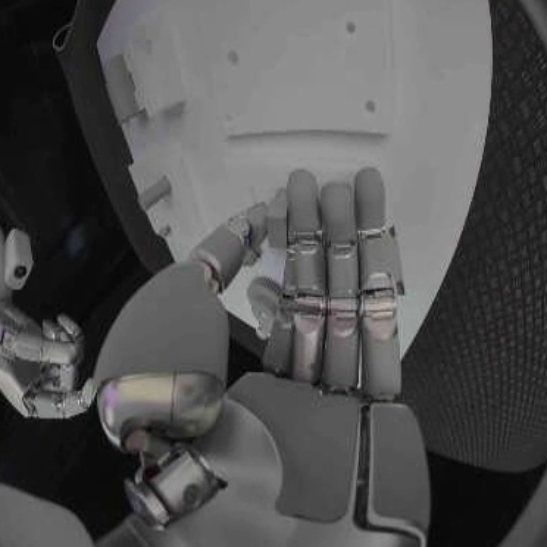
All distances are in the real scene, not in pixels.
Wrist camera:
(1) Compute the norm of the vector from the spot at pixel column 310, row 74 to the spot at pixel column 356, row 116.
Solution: 0.026 meters
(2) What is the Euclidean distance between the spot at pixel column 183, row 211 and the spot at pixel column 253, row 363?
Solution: 0.591 meters
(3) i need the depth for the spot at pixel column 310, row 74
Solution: 0.074 meters
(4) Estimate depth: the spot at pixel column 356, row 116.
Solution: 0.076 meters
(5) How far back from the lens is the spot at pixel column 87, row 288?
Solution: 0.882 meters
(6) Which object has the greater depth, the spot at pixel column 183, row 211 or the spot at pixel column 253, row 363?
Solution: the spot at pixel column 253, row 363
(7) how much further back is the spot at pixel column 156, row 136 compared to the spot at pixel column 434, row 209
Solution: 0.082 meters
